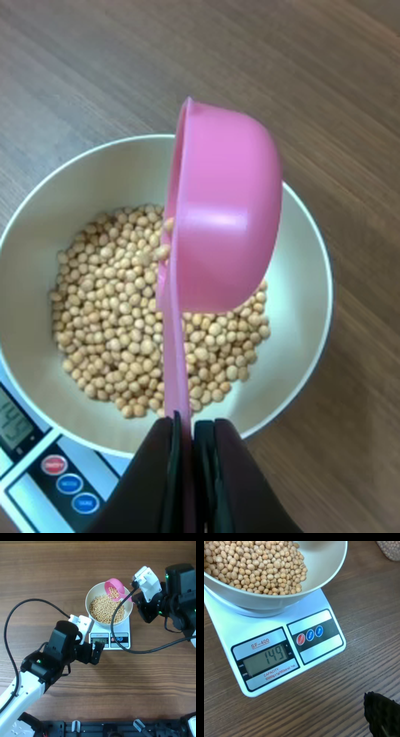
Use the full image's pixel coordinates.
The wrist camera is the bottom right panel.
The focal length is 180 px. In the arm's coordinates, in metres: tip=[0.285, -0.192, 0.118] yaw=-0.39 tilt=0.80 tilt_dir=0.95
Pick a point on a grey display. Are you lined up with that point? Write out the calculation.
Grey display: pixel (266, 658)
Where the gripper would land if lowered vertically: (258, 698)
Error right in the image: about 0.005 m
Error up in the image: about 0.044 m
Image right, in the arm's axes = (cos(yaw), sin(yaw)) = (cos(-0.39), sin(-0.39)) = (0.925, -0.380)
Image up, in the arm's axes = (-sin(yaw), cos(yaw)) = (0.380, 0.925)
Move = error right * image right + error up * image up = 0.005 * (0.925, -0.380) + 0.044 * (0.380, 0.925) = (0.021, 0.039) m
Goal = tip + move = (0.285, -0.192) + (0.021, 0.039) = (0.306, -0.153) m
Length of the move = sqrt(0.021^2 + 0.039^2) = 0.044 m
Lined up (within 0.02 m)? 0.044 >= 0.02, so no
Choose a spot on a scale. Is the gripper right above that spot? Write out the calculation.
Scale: pixel (220, 613)
Where the gripper would land if lowered vertically: (258, 698)
Error right in the image: about -0.052 m
Error up in the image: about 0.092 m
Image right, in the arm's axes = (cos(yaw), sin(yaw)) = (cos(-0.39), sin(-0.39)) = (0.925, -0.380)
Image up, in the arm's axes = (-sin(yaw), cos(yaw)) = (0.380, 0.925)
Move = error right * image right + error up * image up = -0.052 * (0.925, -0.380) + 0.092 * (0.380, 0.925) = (-0.013, 0.105) m
Goal = tip + move = (0.285, -0.192) + (-0.013, 0.105) = (0.272, -0.087) m
Length of the move = sqrt((-0.013)^2 + 0.105^2) = 0.106 m
Lined up (within 0.02 m)? 0.106 >= 0.02, so no
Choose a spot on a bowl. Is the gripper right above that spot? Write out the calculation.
Bowl: pixel (327, 573)
Where the gripper would land if lowered vertically: (258, 698)
Error right in the image: about 0.052 m
Error up in the image: about 0.116 m
Image right, in the arm's axes = (cos(yaw), sin(yaw)) = (cos(-0.39), sin(-0.39)) = (0.925, -0.380)
Image up, in the arm's axes = (-sin(yaw), cos(yaw)) = (0.380, 0.925)
Move = error right * image right + error up * image up = 0.052 * (0.925, -0.380) + 0.116 * (0.380, 0.925) = (0.092, 0.088) m
Goal = tip + move = (0.285, -0.192) + (0.092, 0.088) = (0.377, -0.104) m
Length of the move = sqrt(0.092^2 + 0.088^2) = 0.127 m
Lined up (within 0.02 m)? 0.127 >= 0.02, so no
